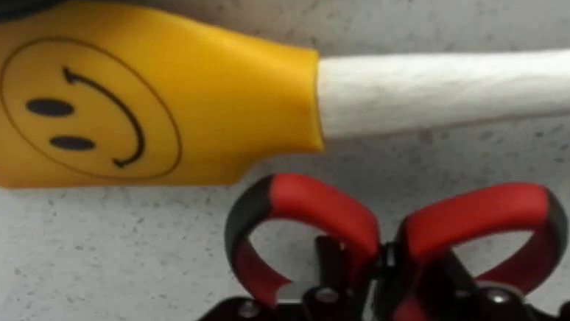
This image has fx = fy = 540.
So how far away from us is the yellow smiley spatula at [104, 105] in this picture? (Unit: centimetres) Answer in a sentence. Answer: The z-distance from the camera to the yellow smiley spatula at [104, 105] is 13.5 centimetres.
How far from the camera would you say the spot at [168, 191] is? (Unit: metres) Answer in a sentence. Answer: From where the picture was taken, the spot at [168, 191] is about 0.180 metres away.
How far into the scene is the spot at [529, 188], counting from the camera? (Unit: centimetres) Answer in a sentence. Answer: From where the picture was taken, the spot at [529, 188] is about 13.7 centimetres away.
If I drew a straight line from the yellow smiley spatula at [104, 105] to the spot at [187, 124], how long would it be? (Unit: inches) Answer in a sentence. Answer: The direct distance between the yellow smiley spatula at [104, 105] and the spot at [187, 124] works out to 0.8 inches.
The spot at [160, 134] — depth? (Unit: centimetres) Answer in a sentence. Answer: In this image, the depth of the spot at [160, 134] is roughly 13.9 centimetres.
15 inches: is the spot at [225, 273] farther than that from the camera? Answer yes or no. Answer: No.
